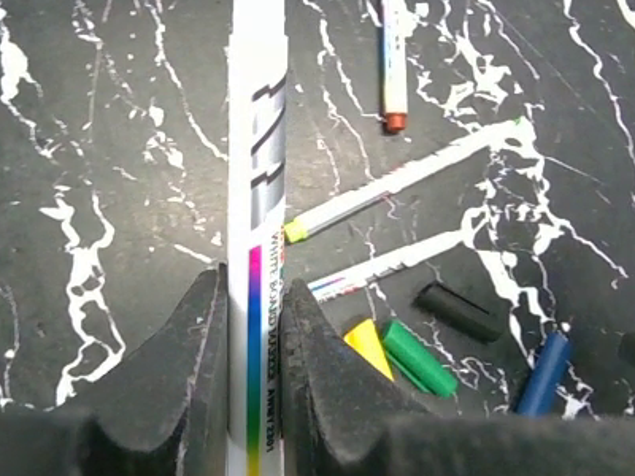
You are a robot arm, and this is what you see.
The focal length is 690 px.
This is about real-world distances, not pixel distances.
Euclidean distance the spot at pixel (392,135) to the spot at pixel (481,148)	1.8 inches
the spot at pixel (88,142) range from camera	11.9 inches
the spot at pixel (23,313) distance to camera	11.4 inches
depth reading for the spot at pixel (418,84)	13.5 inches
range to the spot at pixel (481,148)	13.6 inches
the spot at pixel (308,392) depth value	3.3 inches
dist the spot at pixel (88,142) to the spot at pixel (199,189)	2.2 inches
